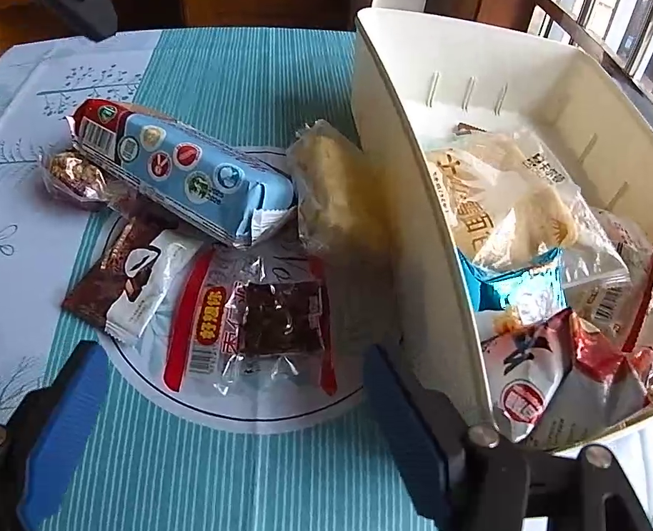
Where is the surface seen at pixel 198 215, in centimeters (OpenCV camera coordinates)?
(-6.9, -2.7, 22.8)

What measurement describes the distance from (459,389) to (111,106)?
25.0cm

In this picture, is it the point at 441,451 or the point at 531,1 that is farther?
the point at 531,1

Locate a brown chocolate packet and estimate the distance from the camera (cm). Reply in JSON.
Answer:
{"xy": [126, 278], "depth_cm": 22.8}

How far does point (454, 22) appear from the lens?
309mm

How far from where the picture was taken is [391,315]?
25.4cm

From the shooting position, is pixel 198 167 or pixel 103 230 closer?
pixel 198 167

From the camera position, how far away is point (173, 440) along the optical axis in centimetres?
19.6

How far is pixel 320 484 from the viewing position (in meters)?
0.196

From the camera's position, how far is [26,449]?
0.064 m

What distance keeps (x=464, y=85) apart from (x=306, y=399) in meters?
0.302

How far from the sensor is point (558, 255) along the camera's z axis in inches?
8.25

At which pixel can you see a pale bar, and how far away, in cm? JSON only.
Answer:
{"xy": [336, 194], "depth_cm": 23.0}

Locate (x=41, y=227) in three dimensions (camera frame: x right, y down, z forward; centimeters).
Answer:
(-19.0, -2.4, 24.9)

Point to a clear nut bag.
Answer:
[73, 176]

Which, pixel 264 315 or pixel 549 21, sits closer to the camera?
pixel 264 315

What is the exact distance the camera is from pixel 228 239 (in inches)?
8.82

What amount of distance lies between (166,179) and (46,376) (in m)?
0.131

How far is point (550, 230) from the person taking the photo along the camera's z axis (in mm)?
227

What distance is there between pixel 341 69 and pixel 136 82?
0.196 m

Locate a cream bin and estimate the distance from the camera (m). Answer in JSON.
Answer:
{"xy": [398, 167], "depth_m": 0.236}
